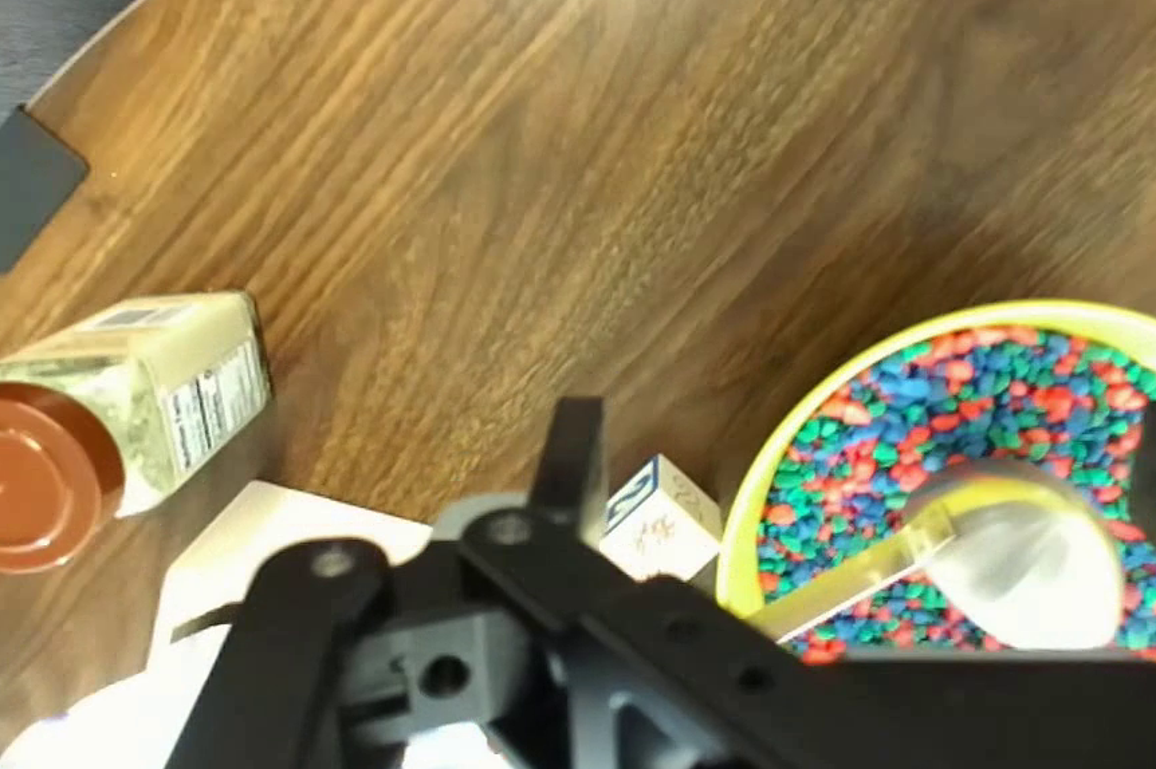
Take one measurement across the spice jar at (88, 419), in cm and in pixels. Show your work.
Physical size: about 5.4 cm
Opposite edges: (40, 340), (145, 510)
Apparent size = sqrt((145 - 40)^2 + (510 - 340)^2) = 200 px
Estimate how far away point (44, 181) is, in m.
0.313
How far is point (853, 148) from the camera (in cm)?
31.7
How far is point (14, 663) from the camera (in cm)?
36.4
